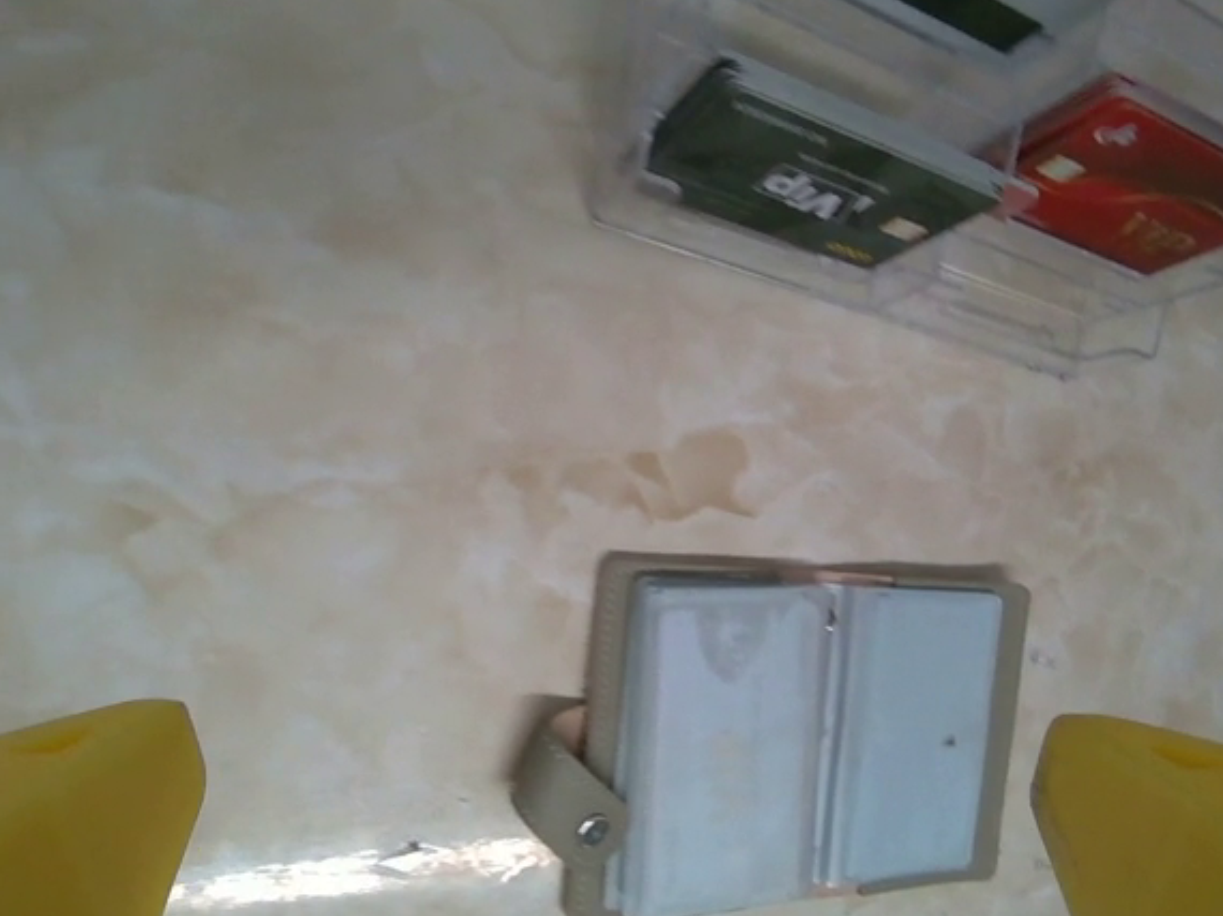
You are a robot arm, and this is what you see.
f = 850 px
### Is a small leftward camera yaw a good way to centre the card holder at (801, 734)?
No

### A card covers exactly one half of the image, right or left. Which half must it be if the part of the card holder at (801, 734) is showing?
Left

